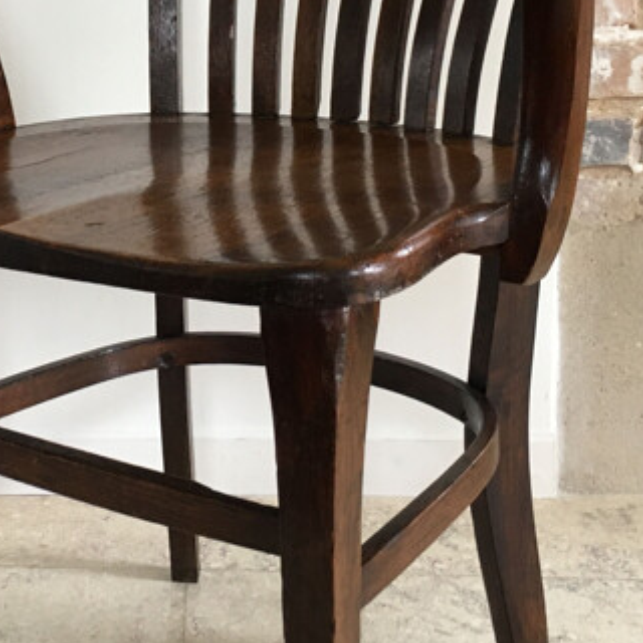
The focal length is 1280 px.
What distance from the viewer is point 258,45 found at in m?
1.15

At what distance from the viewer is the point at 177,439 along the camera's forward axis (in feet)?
4.22

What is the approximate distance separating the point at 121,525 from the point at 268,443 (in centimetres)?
20

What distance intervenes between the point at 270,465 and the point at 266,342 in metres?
0.84

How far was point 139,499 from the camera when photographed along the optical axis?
0.81 meters

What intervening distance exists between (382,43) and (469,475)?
0.40 metres

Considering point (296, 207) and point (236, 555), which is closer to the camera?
point (296, 207)

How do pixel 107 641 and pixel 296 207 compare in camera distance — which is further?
pixel 107 641

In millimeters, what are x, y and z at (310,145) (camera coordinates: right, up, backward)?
(-8, 138, -1009)

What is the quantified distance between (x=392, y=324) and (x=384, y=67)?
17.3 inches

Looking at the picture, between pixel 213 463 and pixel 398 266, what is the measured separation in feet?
2.88

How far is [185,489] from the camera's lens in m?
0.79

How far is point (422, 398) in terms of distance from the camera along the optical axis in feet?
3.49

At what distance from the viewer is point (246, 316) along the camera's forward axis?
150cm

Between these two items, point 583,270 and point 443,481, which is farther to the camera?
point 583,270

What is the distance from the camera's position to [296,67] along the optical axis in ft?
3.80

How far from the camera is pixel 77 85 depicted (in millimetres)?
1418

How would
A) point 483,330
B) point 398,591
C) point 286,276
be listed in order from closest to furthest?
point 286,276 < point 483,330 < point 398,591

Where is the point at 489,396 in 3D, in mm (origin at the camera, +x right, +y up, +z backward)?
(130, -58, -1061)

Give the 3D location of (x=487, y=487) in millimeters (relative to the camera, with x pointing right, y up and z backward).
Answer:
(128, -129, -1070)

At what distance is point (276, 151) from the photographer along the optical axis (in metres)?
0.98

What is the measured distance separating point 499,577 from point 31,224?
558 mm

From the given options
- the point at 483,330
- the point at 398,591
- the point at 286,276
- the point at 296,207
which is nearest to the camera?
the point at 286,276
